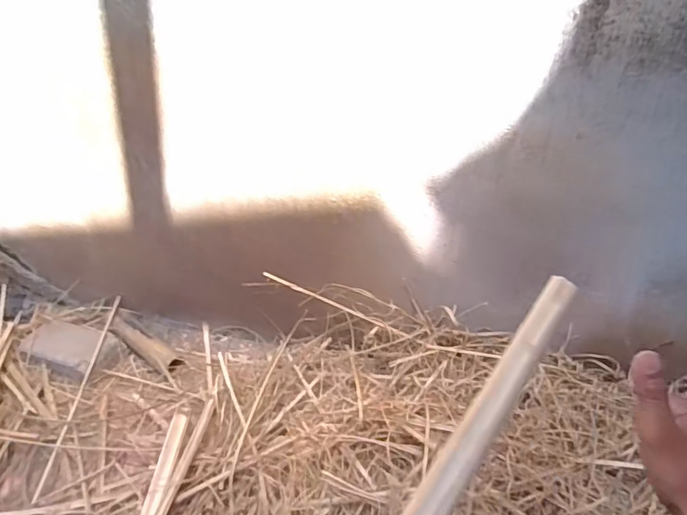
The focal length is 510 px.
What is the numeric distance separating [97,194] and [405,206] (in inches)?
37.70

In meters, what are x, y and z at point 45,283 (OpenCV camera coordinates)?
(-0.744, 0.066, 1.317)

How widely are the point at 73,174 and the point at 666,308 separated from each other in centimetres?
140.2

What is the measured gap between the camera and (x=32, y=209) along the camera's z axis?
52.22 inches

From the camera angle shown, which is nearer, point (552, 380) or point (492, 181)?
point (492, 181)

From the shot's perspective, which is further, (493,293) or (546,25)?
(493,293)

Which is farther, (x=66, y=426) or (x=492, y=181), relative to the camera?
(x=66, y=426)

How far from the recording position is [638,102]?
0.652 m

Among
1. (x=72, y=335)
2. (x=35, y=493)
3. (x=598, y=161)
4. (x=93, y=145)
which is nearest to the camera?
(x=598, y=161)

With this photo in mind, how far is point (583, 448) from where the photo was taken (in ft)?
2.750

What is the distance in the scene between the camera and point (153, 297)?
128.2 centimetres

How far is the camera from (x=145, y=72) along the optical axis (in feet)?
2.796

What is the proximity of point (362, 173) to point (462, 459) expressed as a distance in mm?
593

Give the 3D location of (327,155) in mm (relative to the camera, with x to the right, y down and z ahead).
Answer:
(-27, -175, 873)

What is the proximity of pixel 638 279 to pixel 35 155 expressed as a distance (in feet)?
4.488

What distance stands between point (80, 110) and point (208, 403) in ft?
2.838

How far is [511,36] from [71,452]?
1.071m

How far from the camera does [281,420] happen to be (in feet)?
3.153

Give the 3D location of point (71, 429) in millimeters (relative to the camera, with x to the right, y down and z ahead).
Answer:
(-549, 348, 1060)

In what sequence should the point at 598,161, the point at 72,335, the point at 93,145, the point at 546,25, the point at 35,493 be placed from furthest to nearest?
the point at 93,145
the point at 72,335
the point at 35,493
the point at 598,161
the point at 546,25

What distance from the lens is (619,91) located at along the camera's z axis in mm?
647

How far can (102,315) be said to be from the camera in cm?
129.3

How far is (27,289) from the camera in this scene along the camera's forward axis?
54.01 inches
